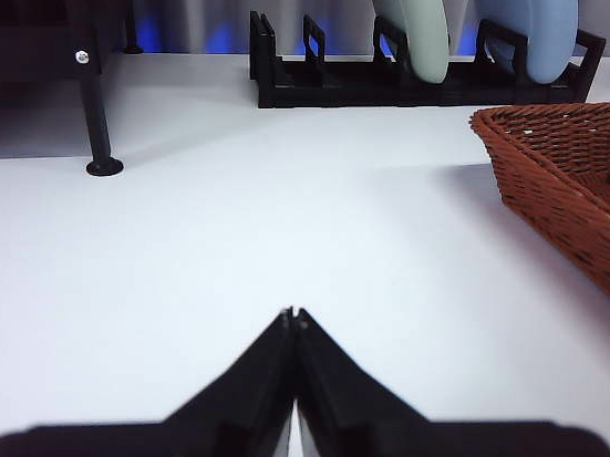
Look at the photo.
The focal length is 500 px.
Which is further into the scene, point (484, 167) or point (514, 121)? Tell me briefly. Answer: Point (484, 167) lies farther out.
Which is further into the scene, point (389, 96) or point (525, 111)? Tell me briefly. Answer: Point (389, 96) lies farther out.
Which is further into the scene, point (369, 110) or point (409, 173)? Tell me briefly. Answer: Point (369, 110) lies farther out.
Please tell me the depth of point (396, 21) as seen from the camera. Tell me briefly. Answer: It's roughly 0.58 m from the lens.
